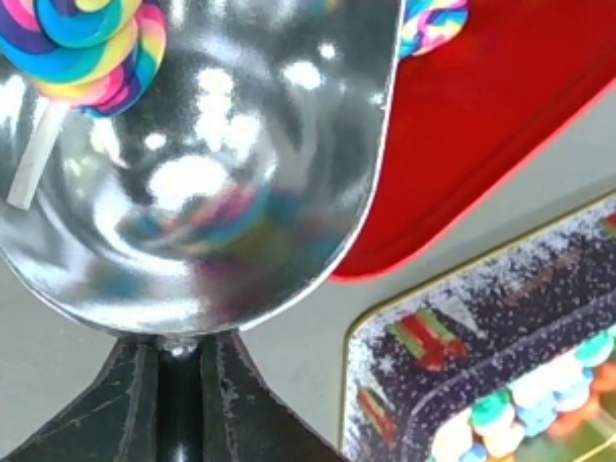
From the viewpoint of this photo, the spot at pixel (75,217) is 4.5 inches away.
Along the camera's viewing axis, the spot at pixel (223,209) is 4.7 inches out.
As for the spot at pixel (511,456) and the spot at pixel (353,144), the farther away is the spot at pixel (511,456).
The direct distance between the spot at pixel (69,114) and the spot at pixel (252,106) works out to 1.0 inches.
